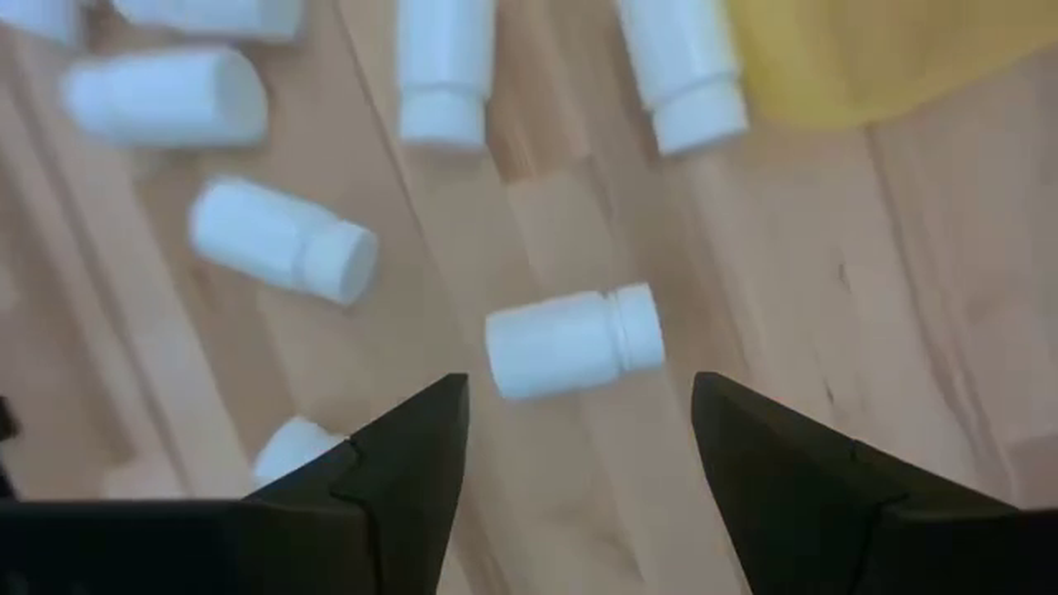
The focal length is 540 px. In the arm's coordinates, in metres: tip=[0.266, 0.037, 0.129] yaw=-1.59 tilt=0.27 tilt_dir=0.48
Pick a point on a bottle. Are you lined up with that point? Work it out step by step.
Bottle: at (567, 341)
Spot straight below the gripper: (592, 314)
Offset right in the picture: about -0.010 m
Offset up in the picture: about -0.010 m
Picture right, in the arm's axes = (cos(yaw), sin(yaw)) = (cos(-1.59), sin(-1.59)) = (-0.019, -1.000)
Picture up, in the arm's axes = (-sin(yaw), cos(yaw)) = (1.000, -0.019)
Move = offset right * picture right + offset up * picture up = -0.010 * (-0.019, -1.000) + (-0.010) * (1.000, -0.019) = (-0.010, 0.010) m
Goal = tip + move = (0.266, 0.037) + (-0.010, 0.010) = (0.256, 0.047) m
Length of the move = sqrt((-0.010)^2 + 0.010^2) = 0.014 m
Lined up (within 0.02 m)? 0.014 < 0.02, so yes
